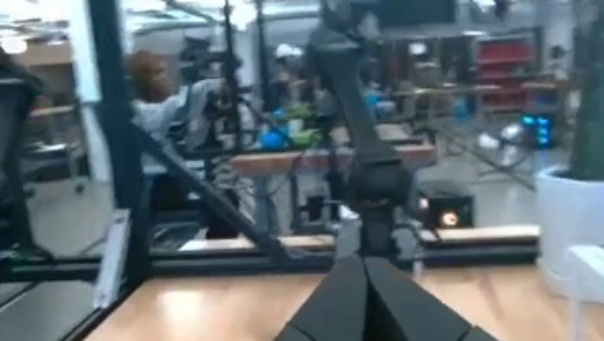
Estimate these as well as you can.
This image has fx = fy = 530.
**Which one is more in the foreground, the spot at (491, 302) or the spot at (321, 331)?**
the spot at (321, 331)

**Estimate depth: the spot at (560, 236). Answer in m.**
0.652 metres

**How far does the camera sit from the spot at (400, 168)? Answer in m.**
0.750 metres

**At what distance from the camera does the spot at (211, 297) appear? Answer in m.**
0.786 metres

